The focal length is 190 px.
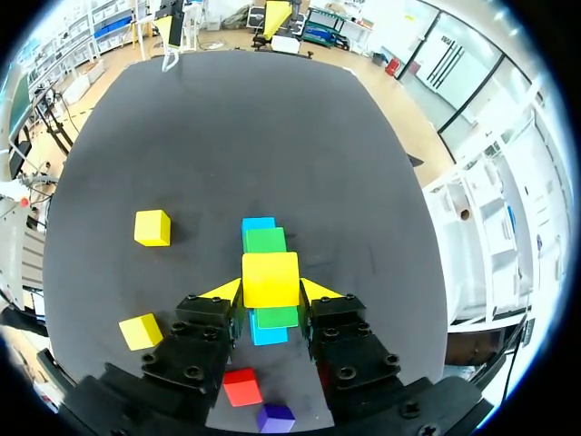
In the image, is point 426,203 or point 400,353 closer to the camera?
point 400,353

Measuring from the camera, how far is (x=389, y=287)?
210mm

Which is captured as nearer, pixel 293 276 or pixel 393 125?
pixel 293 276

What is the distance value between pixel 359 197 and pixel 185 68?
1.469 feet

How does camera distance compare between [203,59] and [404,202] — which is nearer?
[404,202]

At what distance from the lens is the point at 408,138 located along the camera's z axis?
179.4 cm

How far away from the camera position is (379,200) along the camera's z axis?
0.855 feet

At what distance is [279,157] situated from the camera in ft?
0.821

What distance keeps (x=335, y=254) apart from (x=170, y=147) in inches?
10.05

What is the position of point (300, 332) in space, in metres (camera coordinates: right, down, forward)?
(0.023, 0.127, 0.171)

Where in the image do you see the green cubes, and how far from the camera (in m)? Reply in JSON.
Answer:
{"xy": [265, 240], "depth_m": 0.144}

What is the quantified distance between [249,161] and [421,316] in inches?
13.63

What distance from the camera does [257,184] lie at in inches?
8.97

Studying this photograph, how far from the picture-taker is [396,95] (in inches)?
90.06

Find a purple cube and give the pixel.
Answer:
(275,418)

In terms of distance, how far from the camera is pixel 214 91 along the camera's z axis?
284 millimetres

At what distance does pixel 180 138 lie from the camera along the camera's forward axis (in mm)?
231

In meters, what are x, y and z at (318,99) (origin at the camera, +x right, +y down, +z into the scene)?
(0.080, -0.225, 0.331)

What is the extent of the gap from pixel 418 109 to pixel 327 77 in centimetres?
340.7
